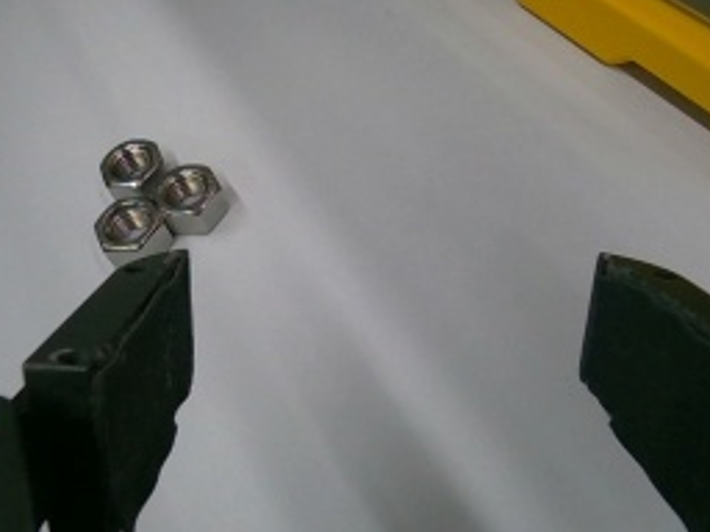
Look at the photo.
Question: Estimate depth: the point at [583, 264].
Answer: 183 mm.

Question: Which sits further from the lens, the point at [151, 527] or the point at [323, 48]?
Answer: The point at [323, 48].

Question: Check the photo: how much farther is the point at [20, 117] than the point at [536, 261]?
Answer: 54 mm.

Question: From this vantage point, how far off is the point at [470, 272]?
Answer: 185 mm.

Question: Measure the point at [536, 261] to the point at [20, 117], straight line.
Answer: 208 mm.

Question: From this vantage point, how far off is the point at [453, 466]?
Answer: 156 mm.

